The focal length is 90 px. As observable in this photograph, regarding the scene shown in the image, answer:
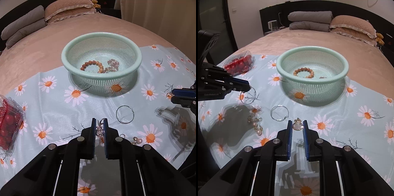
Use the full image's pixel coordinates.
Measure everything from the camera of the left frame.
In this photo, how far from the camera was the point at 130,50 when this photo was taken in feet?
0.80

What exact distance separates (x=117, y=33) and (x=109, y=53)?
0.811 ft

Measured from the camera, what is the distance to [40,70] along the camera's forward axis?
0.921ft

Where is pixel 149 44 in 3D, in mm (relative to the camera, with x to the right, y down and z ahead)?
(265, -278, 367)

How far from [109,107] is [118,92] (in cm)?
4.7

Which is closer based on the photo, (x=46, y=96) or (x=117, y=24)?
(x=46, y=96)

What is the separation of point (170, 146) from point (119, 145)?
19.9 centimetres

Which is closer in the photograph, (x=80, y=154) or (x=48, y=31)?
(x=80, y=154)

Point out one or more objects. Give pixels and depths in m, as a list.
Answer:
- mint green basket (101, 55): 0.307 m

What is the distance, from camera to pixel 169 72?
0.27 m

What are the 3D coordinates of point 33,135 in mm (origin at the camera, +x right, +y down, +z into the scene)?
(-159, 93, 174)

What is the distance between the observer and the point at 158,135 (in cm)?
17.0

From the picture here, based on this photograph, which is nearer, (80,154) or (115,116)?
(80,154)

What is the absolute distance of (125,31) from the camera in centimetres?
44.8

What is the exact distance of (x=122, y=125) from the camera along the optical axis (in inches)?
7.64

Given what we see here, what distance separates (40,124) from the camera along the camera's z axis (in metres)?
0.19

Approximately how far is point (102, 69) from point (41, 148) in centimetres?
26.4

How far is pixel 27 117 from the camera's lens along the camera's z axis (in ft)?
0.65
